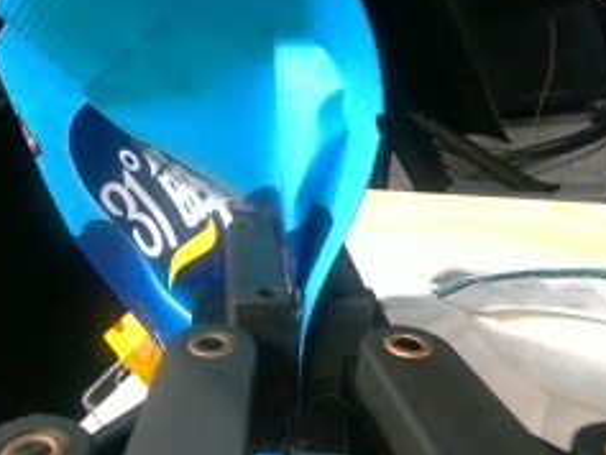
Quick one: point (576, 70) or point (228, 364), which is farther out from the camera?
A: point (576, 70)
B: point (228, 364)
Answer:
A
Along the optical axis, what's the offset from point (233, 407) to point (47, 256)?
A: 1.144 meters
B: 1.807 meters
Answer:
A
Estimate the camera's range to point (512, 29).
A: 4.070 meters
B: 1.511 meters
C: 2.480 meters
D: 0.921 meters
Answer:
B
